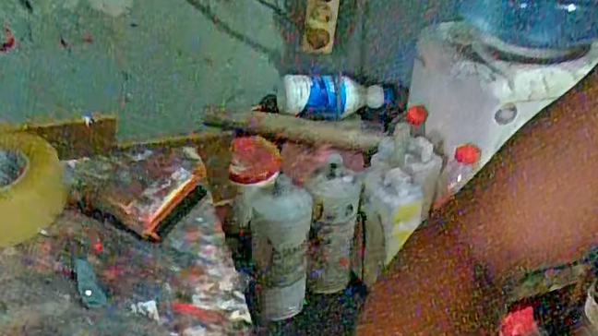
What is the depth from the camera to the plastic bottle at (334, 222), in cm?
85.2
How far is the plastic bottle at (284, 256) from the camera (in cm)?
82.0
